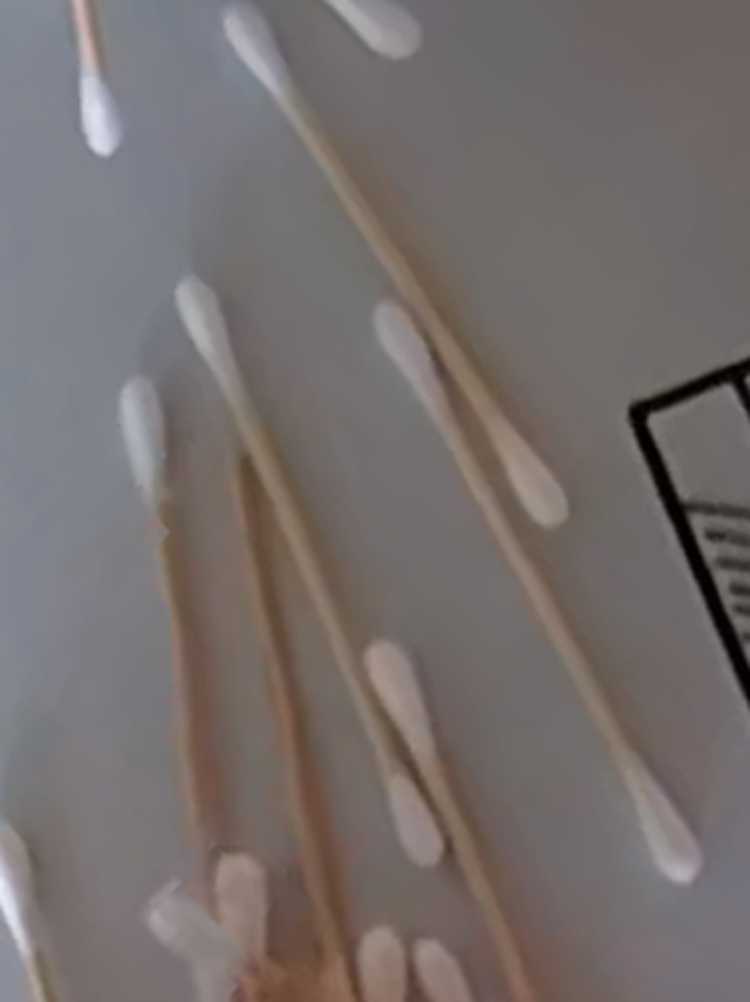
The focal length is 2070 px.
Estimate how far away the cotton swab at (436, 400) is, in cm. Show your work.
Endpoints: (382, 299), (691, 881)
Real size: about 7.4 cm
Size in the image = sqrt((691 - 382)^2 + (881 - 299)^2) = 659 px
Distance from the camera = focal length * real size / size in the image = 2070 * 7.4 / 659 = 23.2 cm
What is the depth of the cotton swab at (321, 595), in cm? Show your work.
Endpoints: (184, 278), (432, 865)
Real size: about 7.2 cm
Size in the image = sqrt((432 - 184)^2 + (865 - 278)^2) = 637 px
Distance from the camera = focal length * real size / size in the image = 2070 * 7.2 / 637 = 23.4 cm
